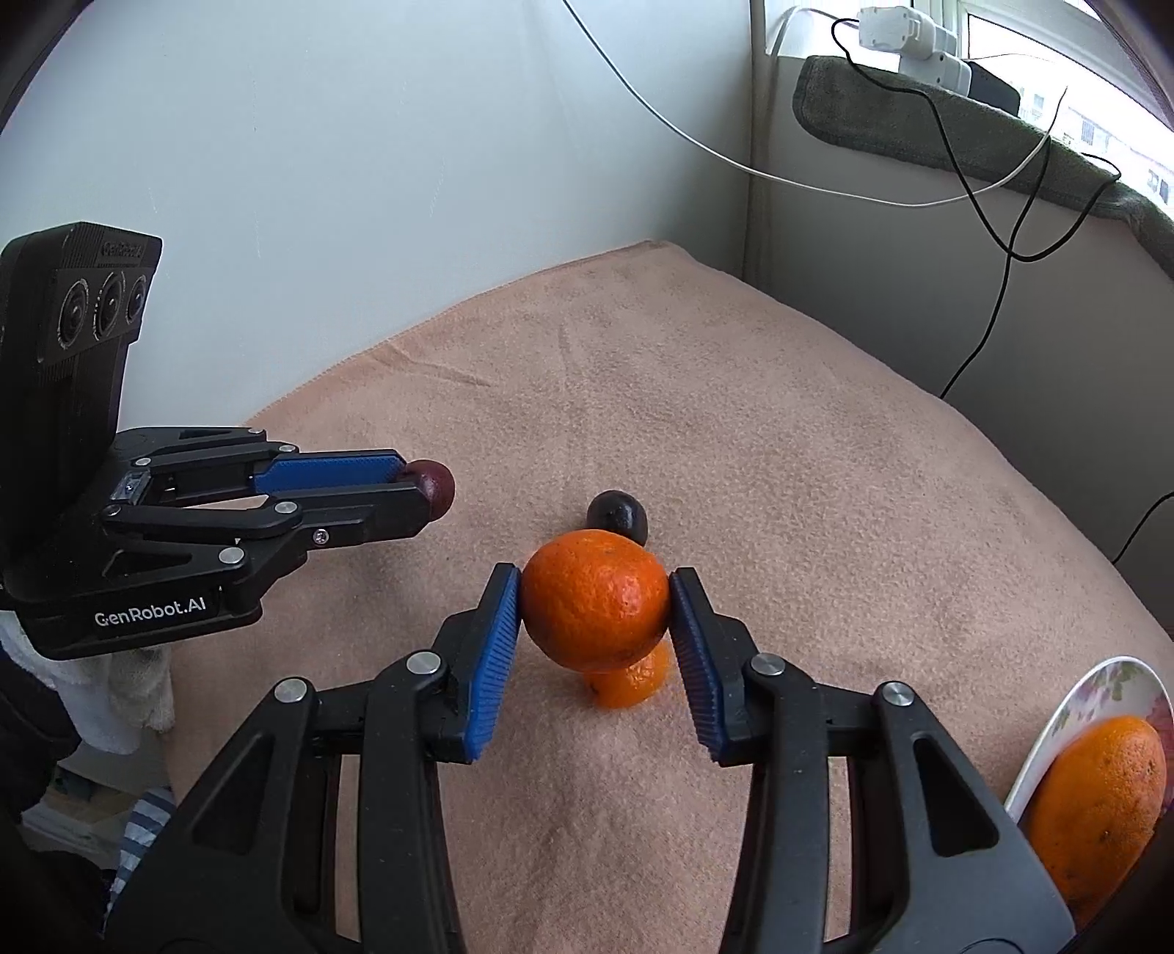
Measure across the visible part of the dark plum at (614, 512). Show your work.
True span: about 2.3 cm
Endpoints: (589, 504), (647, 523)
Span in the image = sqrt((647 - 589)^2 + (523 - 504)^2) = 61 px
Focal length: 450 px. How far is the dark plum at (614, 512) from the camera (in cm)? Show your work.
Distance = focal length * true span / span in the image = 450 * 2.3 / 61 = 17.0 cm
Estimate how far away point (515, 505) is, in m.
0.189
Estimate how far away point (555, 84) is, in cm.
22.1
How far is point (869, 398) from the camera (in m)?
0.213
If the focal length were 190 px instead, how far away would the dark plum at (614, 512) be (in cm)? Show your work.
Distance = focal length * true span / span in the image = 190 * 2.3 / 61 = 7.2 cm
